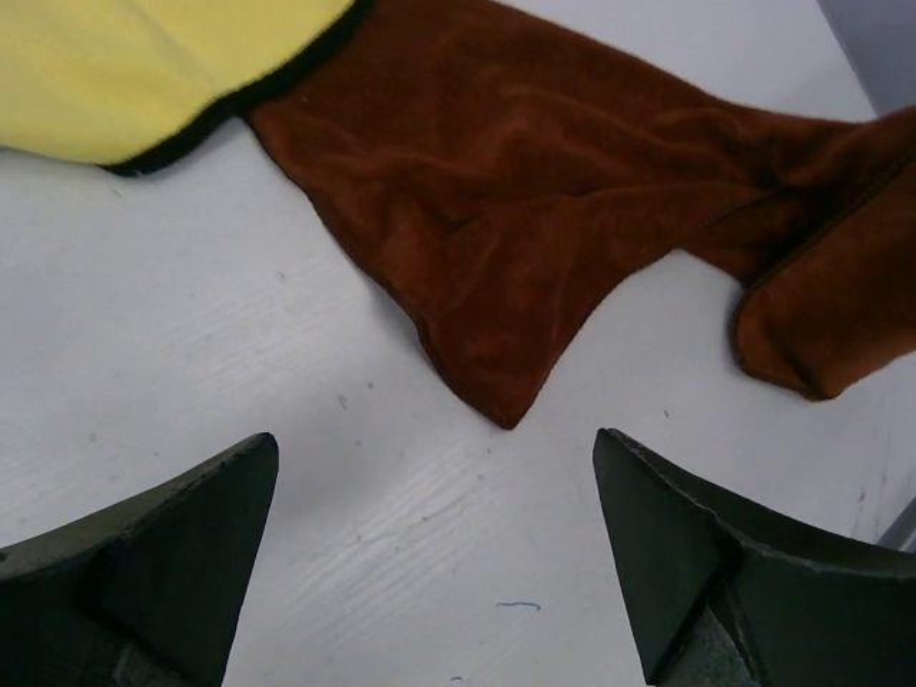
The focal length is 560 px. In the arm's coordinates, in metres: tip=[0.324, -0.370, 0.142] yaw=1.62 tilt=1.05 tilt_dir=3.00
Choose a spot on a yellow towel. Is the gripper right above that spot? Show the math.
Yellow towel: pixel (119, 85)
Going straight down, the gripper lands at: (364, 442)
Error right in the picture ~ -0.116 m
Error up in the picture ~ 0.153 m
Picture right, in the arm's axes = (cos(yaw), sin(yaw)) = (cos(1.62), sin(1.62)) = (-0.049, 0.999)
Picture up, in the arm's axes = (-sin(yaw), cos(yaw)) = (-0.999, -0.049)
Move = error right * picture right + error up * picture up = -0.116 * (-0.049, 0.999) + 0.153 * (-0.999, -0.049) = (-0.147, -0.123) m
Goal = tip + move = (0.324, -0.370) + (-0.147, -0.123) = (0.177, -0.493) m
Distance to move = sqrt((-0.147)**2 + (-0.123)**2) = 0.192 m
Lined up (within 0.02 m)? 0.192 >= 0.02, so no
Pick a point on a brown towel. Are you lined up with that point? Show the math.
Brown towel: pixel (497, 163)
Going straight down, the gripper lands at: (364, 442)
Error right in the picture ~ 0.060 m
Error up in the picture ~ 0.143 m
Picture right, in the arm's axes = (cos(yaw), sin(yaw)) = (cos(1.62), sin(1.62)) = (-0.049, 0.999)
Picture up, in the arm's axes = (-sin(yaw), cos(yaw)) = (-0.999, -0.049)
Move = error right * picture right + error up * picture up = 0.060 * (-0.049, 0.999) + 0.143 * (-0.999, -0.049) = (-0.146, 0.053) m
Goal = tip + move = (0.324, -0.370) + (-0.146, 0.053) = (0.178, -0.317) m
Distance to move = sqrt((-0.146)**2 + 0.053**2) = 0.155 m
Lined up (within 0.02 m)? 0.155 >= 0.02, so no
